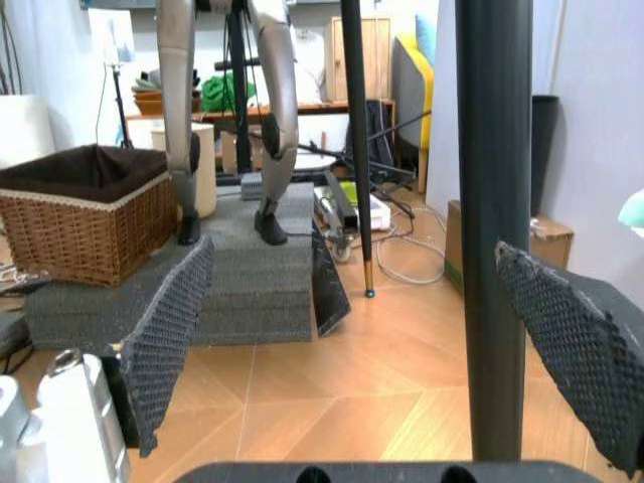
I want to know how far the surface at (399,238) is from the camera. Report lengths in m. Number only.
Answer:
1.38
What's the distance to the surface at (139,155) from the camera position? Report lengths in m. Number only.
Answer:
1.16
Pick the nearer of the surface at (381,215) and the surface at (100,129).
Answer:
surface at (381,215)
